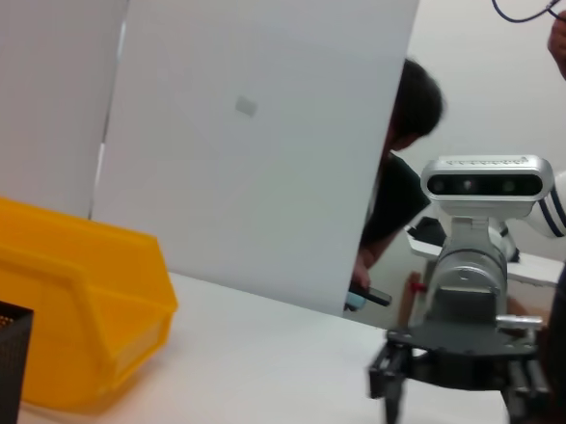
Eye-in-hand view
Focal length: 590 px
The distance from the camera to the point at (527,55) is 266 centimetres.
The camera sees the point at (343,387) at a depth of 60 centimetres.
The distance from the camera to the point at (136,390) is 51 centimetres.
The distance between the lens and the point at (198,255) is 88 centimetres.
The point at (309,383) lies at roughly 60 centimetres from the camera.
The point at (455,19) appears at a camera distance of 266 centimetres.
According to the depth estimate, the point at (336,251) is 85 centimetres from the camera.
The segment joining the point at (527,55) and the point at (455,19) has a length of 36 centimetres.
